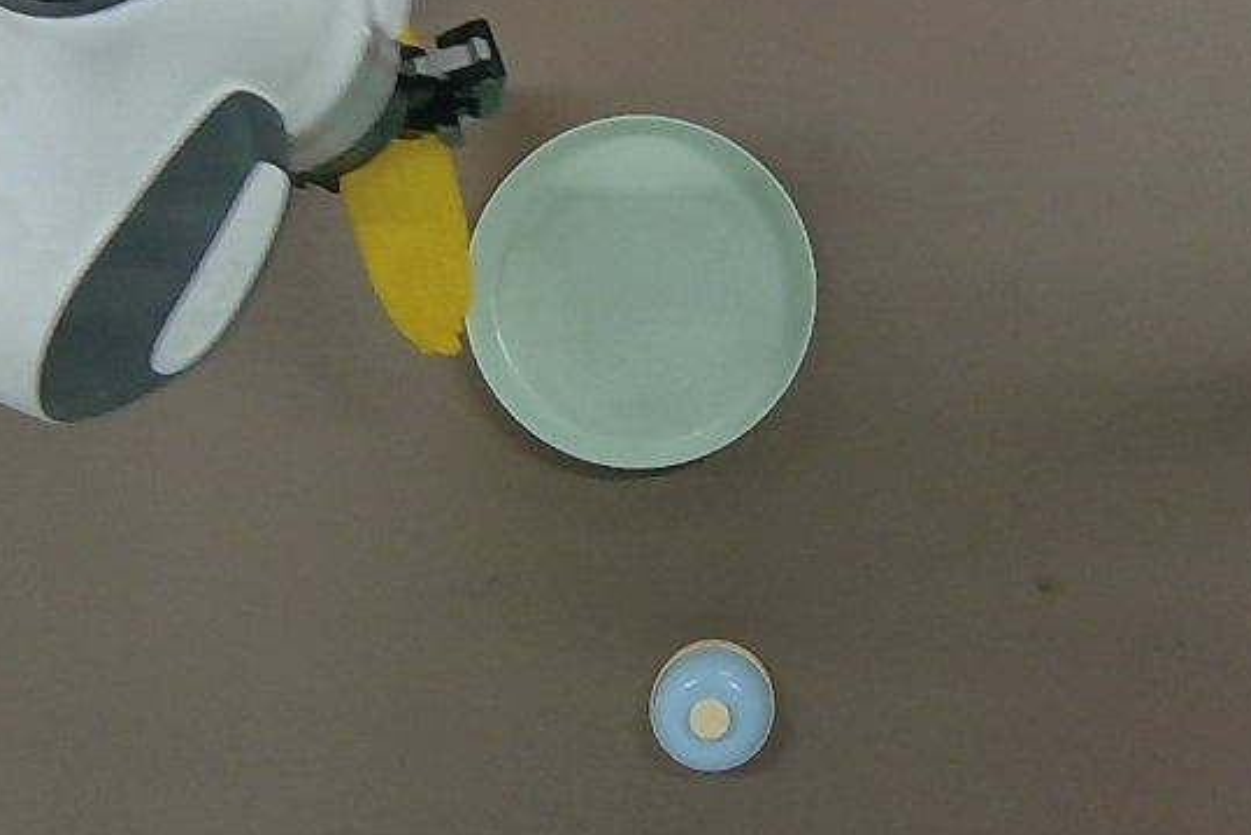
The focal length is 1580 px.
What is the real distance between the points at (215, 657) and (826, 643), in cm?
32.2
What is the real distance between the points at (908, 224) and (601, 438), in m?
0.199
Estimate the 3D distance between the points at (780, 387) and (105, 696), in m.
0.386
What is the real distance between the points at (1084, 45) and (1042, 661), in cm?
33.0
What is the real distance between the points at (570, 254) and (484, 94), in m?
0.099
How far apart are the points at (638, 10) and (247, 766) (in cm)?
44.8
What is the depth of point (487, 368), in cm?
83.4
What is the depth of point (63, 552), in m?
0.831
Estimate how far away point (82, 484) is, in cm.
83.8
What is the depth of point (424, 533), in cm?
84.3
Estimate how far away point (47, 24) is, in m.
0.398
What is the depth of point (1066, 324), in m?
0.848
